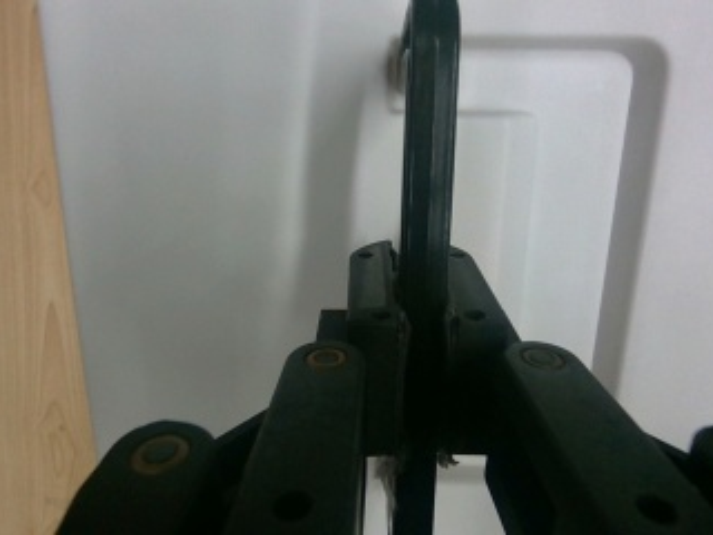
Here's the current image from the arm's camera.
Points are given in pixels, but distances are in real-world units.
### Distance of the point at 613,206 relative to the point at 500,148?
4.8 centimetres.

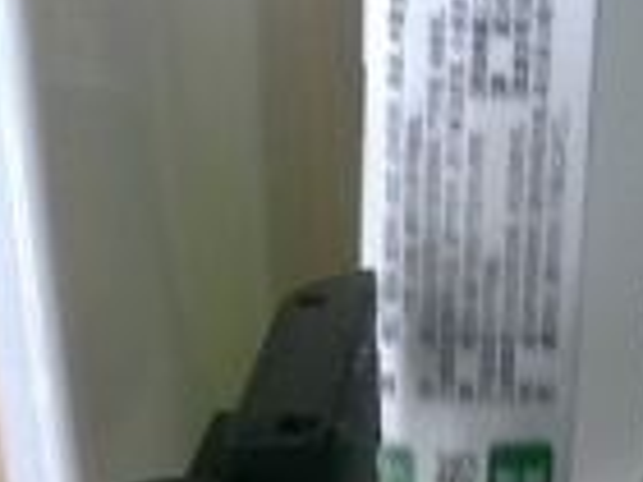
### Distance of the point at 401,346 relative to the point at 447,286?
1.1 centimetres.

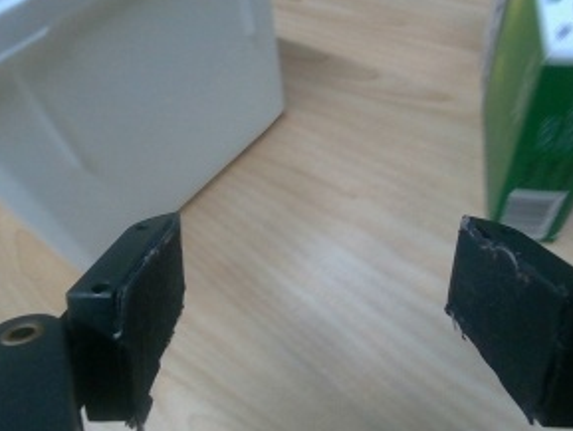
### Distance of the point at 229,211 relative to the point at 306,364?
9.4 centimetres.

